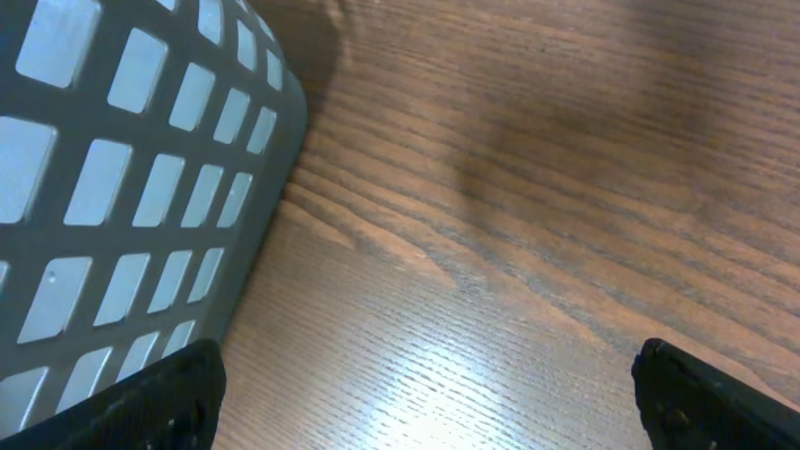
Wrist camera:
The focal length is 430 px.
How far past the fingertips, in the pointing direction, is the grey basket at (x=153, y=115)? around 60 millimetres
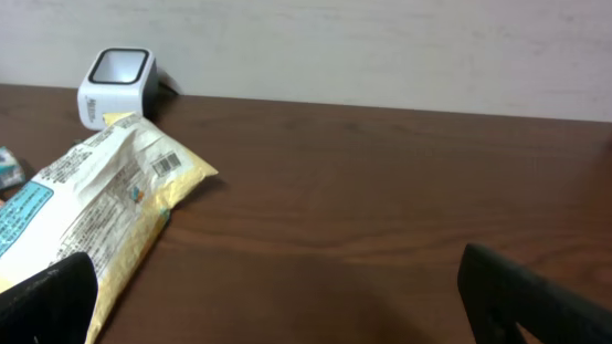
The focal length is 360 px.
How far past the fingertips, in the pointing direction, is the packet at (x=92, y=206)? around 158 millimetres
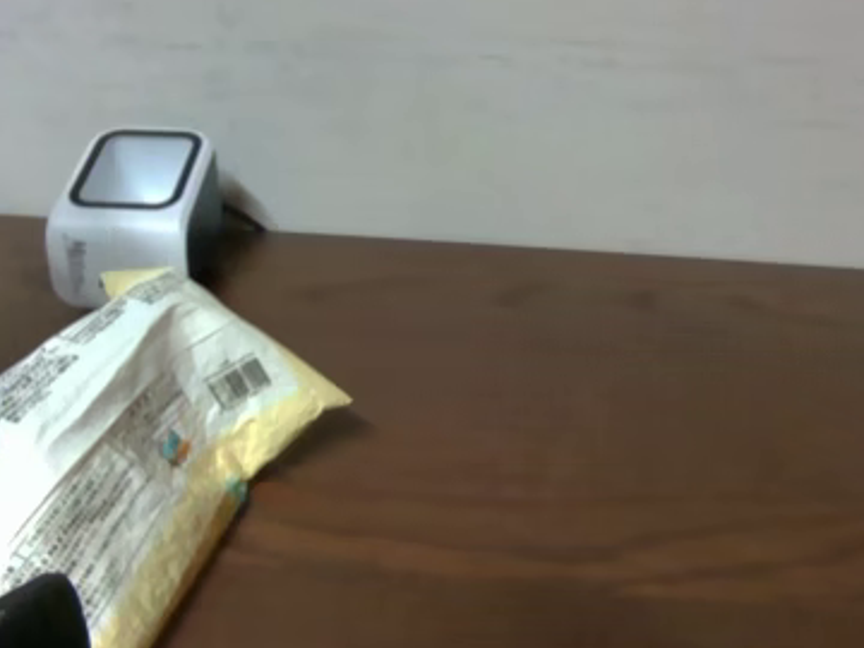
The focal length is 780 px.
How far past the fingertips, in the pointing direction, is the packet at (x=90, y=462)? around 165 millimetres
